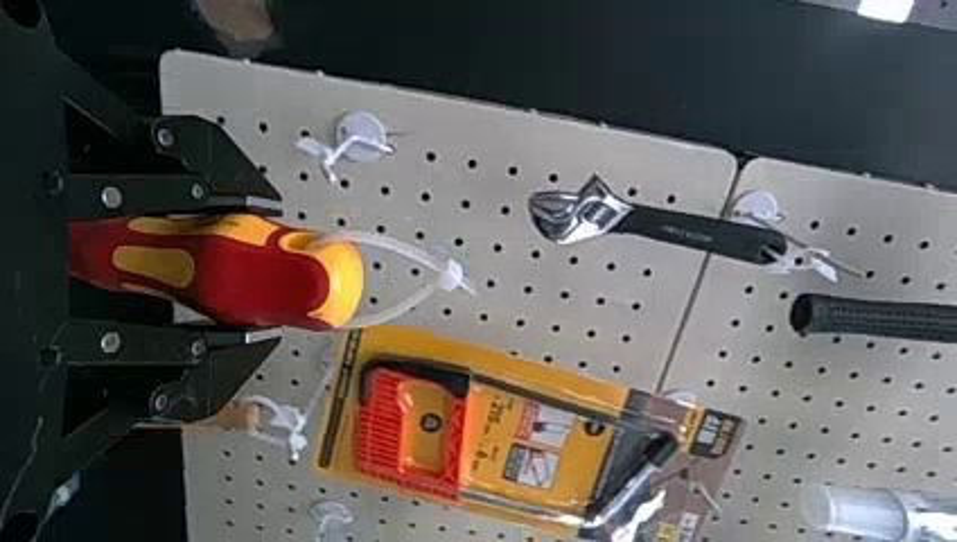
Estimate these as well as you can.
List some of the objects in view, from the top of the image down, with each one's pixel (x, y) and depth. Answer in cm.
1. white plastic hook: [362, 136]; 33.1 cm
2. white plastic hook: [682, 396]; 40.9 cm
3. yellow tool package: [423, 414]; 32.9 cm

